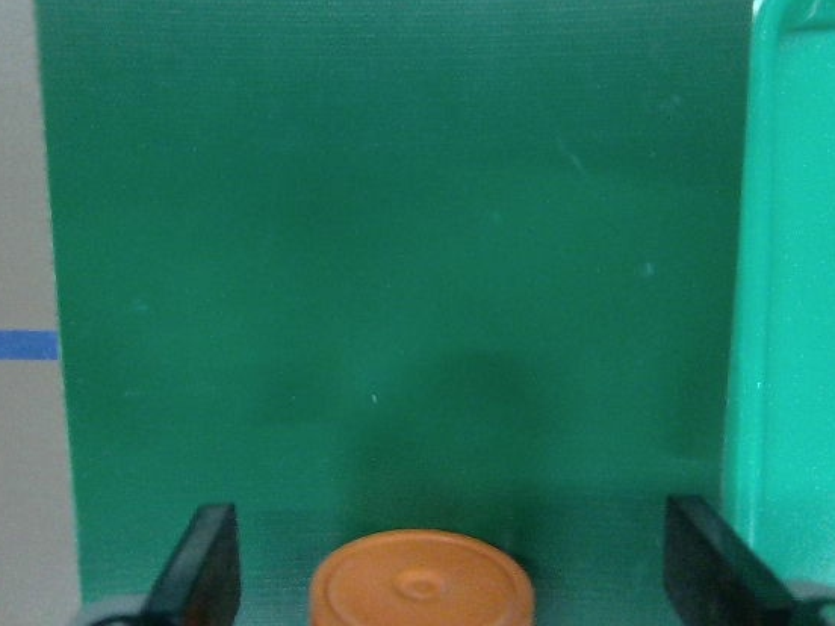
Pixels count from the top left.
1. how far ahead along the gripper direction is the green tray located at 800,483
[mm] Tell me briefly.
71 millimetres or so.
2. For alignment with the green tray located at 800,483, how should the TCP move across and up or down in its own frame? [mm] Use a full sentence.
It's 123 millimetres to the right and 23 millimetres down in the gripper's frame.
